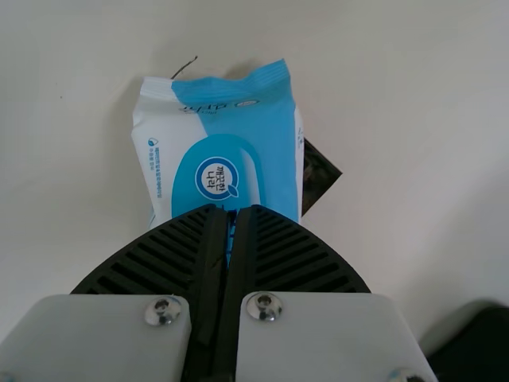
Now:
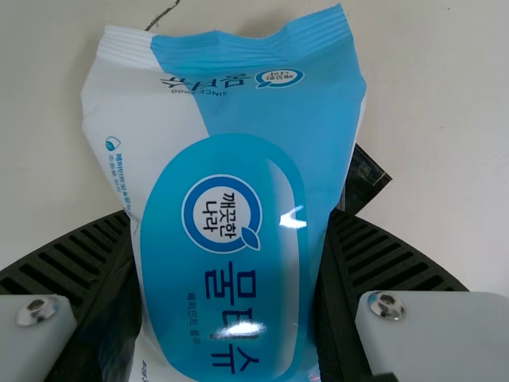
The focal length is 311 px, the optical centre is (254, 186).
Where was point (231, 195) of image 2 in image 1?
[221, 167]
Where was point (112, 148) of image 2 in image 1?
[152, 144]
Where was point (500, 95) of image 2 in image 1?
[395, 114]
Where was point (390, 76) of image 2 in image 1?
[324, 102]
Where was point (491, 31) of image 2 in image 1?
[384, 75]
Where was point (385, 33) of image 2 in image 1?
[319, 76]
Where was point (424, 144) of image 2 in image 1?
[350, 146]
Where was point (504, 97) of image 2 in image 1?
[398, 115]
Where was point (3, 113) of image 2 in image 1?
[71, 127]
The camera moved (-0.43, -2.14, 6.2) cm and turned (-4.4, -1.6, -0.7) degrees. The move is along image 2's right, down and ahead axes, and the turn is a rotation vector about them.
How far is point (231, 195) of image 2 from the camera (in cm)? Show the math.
Same point in image 1: (221, 167)
Lens distortion: small
Without the rotation = (221, 167) rotated by (4.4, 1.6, 0.7) degrees = (230, 143)
Disparity in y = 143 − 195 = -52 px
Pixels from centre = 143 − 186 = -43 px
Depth = (focal length × move down − pixels from centre × move ahead) / disparity = (311 × (-2.14) − (-43) × 6.2) / (-52) = (-665.54 − (-266.6)) / (-52) = -398.94 / (-52) = 7.7 cm
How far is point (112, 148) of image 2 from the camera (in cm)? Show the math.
Same point in image 1: (152, 144)
Lens distortion: small
Without the rotation = (152, 144) rotated by (4.4, 1.6, 0.7) degrees = (161, 119)
Disparity in x = 161 − 112 = 49 px
Pixels from centre = 161 − 254 = -93 px
Depth = (focal length × move right − pixels from centre × move ahead) / disparity = (311 × (-0.43) − (-93) × 6.2) / 49 = (-133.73 − (-576.6)) / 49 = 442.87 / 49 = 9.0 cm
